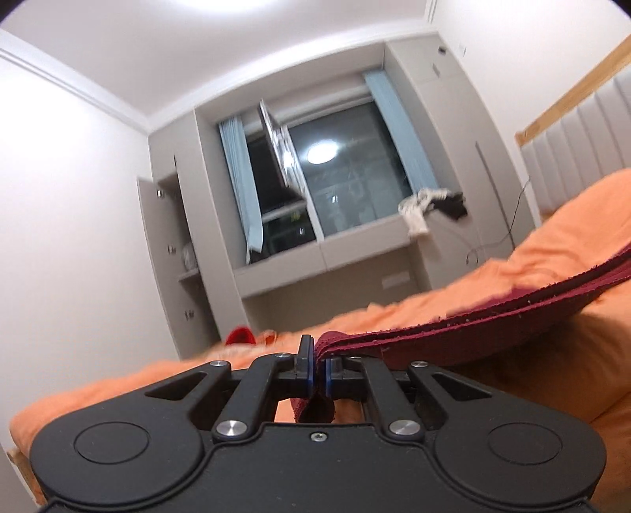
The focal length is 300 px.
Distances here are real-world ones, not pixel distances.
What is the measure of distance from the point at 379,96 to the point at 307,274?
74.56 inches

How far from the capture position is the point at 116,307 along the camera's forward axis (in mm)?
1573

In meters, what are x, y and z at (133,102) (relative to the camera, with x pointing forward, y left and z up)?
(2.021, 1.761, 1.608)

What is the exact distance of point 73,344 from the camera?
45.93 inches

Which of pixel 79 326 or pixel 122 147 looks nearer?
pixel 79 326

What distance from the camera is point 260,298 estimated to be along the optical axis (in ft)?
8.385

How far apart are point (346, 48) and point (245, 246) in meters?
2.030

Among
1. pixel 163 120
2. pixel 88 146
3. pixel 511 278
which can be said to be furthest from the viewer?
pixel 163 120

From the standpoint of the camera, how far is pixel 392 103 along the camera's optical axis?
2479mm

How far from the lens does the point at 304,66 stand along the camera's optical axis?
2.204 m

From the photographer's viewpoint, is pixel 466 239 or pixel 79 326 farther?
pixel 466 239

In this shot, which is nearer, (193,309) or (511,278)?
(511,278)

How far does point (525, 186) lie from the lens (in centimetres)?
189.0

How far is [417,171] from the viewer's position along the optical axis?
2475 mm

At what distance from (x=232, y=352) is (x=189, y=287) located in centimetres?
143.0

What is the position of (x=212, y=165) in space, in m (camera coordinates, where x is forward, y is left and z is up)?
(2.374, 0.960, 0.965)

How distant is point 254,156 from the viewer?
2755mm

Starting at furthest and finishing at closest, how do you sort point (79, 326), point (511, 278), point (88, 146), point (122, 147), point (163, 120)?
1. point (163, 120)
2. point (122, 147)
3. point (88, 146)
4. point (79, 326)
5. point (511, 278)

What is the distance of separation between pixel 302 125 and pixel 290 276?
174.4cm

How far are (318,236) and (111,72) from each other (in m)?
2.494

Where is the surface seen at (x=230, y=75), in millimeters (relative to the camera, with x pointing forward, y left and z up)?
(2207, 836, 1836)

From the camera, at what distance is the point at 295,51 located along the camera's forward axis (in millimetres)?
2139

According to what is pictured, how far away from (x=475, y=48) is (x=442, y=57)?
1.343ft
